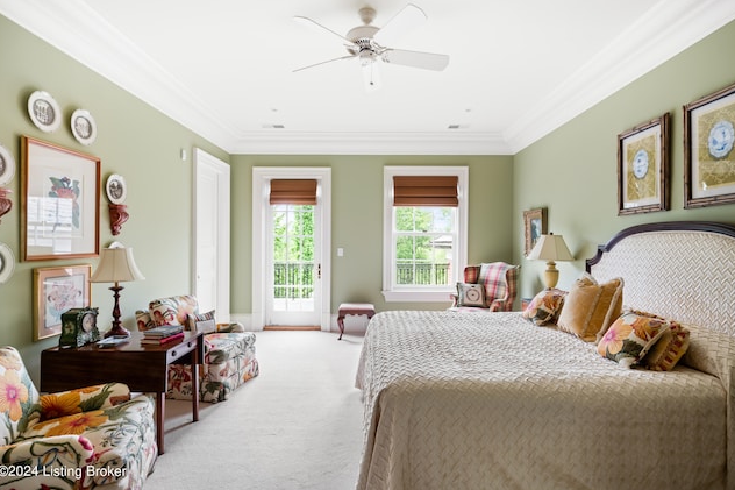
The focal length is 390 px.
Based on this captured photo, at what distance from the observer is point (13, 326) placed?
2.28m

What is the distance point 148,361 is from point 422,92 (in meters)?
3.36

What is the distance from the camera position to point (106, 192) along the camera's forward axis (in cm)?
305

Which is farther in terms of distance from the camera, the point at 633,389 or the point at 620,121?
the point at 620,121

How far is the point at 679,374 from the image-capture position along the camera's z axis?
1950 millimetres

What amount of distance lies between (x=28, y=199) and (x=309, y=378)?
2.59m

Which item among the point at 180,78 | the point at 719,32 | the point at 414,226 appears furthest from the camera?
the point at 414,226

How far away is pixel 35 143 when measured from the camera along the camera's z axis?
7.83ft

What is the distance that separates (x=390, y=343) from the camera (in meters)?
2.54

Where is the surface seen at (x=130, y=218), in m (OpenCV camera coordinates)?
(-2.01, -0.23, 3.36)

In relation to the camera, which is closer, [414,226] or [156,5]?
[156,5]

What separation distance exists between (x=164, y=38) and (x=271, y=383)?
299cm

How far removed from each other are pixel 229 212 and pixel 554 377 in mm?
4893

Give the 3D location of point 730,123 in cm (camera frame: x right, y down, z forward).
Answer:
(202, -67, 219)

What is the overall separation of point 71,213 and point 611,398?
11.0 feet

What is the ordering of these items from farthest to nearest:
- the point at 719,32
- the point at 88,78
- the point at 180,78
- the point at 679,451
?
the point at 180,78 → the point at 88,78 → the point at 719,32 → the point at 679,451

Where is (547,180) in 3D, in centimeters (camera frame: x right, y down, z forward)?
(210, -75, 460)

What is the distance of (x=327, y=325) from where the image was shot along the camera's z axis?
5777 millimetres

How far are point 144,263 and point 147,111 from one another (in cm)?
140

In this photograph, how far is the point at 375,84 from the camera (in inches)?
124

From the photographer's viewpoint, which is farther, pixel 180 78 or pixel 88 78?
pixel 180 78

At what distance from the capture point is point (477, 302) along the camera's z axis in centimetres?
501

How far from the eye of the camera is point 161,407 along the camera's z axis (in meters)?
2.48
